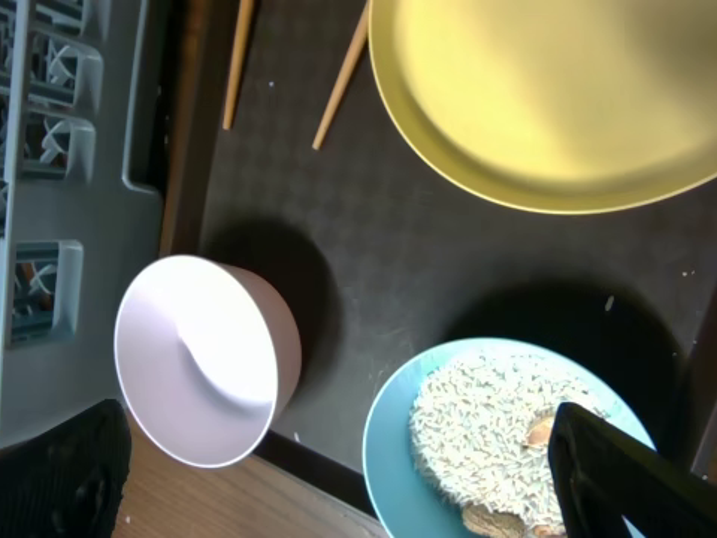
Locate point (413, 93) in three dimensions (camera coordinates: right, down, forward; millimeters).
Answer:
(27, -88, 243)

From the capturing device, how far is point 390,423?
8.89 inches

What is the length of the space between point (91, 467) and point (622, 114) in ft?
0.747

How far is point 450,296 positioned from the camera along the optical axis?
25.1cm

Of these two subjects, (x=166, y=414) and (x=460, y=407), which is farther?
(x=166, y=414)

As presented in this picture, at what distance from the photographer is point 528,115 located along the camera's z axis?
22.7cm

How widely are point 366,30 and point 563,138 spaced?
0.377 ft

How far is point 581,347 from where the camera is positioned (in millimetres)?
228

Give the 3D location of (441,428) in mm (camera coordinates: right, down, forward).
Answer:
(40, 78, 240)

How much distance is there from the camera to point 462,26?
0.234 metres

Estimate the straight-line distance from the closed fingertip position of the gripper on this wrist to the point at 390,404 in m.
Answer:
0.131

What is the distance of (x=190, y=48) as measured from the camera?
0.999ft

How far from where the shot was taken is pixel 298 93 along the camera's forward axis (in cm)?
27.6

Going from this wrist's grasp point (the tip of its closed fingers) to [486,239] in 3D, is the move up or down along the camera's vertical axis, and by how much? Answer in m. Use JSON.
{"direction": "up", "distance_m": 0.049}

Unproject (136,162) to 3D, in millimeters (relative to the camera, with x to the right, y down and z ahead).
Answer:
(-142, -68, 301)

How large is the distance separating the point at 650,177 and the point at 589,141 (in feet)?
0.095

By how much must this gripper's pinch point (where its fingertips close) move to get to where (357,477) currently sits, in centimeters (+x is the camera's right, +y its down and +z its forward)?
(0.5, 8.6, 18.6)

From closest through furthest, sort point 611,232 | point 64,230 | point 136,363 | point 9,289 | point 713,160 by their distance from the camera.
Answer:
point 713,160 < point 611,232 < point 9,289 < point 64,230 < point 136,363

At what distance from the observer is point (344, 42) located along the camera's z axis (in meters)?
0.262

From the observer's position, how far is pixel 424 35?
23.9cm

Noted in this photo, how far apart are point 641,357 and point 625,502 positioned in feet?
0.548

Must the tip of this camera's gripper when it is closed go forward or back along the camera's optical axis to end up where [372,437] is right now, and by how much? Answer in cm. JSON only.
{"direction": "forward", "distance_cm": 12.1}

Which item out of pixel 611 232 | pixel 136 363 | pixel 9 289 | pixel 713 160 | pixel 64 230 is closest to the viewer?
pixel 713 160

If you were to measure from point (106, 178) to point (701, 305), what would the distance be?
0.312 metres

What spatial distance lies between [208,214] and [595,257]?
0.223 m

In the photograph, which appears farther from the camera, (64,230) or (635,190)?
(64,230)

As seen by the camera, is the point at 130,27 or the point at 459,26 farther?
the point at 130,27
